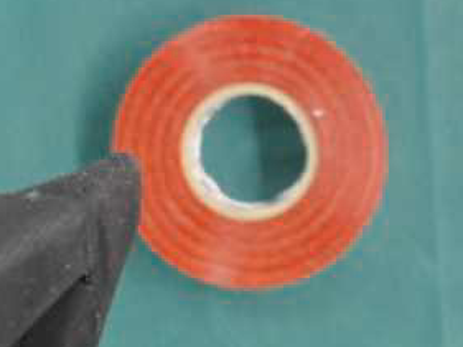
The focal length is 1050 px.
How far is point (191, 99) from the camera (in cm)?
28.7
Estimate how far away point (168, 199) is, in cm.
28.7
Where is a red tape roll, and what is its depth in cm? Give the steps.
Location: (231, 244)
Opposite edges: (212, 20), (295, 281)
Span in the image = √((295 - 212)² + (281 - 20)²) = 274 px
Actual span ≈ 7.5 cm
Distance from the camera = focal length × actual span / span in the image = 1050 × 7.5 / 274 = 28.7 cm
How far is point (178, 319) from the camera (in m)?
0.307
